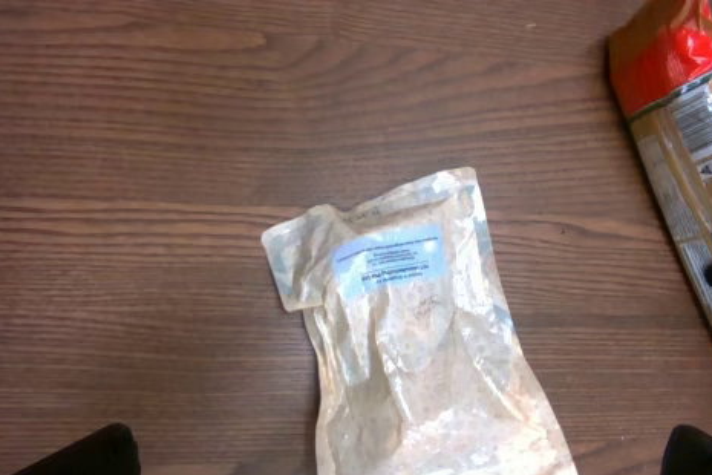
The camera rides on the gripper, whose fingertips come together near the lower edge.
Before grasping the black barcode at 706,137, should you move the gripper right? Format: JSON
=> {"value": true}
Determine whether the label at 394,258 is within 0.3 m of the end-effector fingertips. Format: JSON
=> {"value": true}
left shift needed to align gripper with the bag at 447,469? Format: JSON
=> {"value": false}
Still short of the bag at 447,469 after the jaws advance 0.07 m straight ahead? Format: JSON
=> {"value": true}
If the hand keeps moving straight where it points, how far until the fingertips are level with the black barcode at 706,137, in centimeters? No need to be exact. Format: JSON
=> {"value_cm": 27}
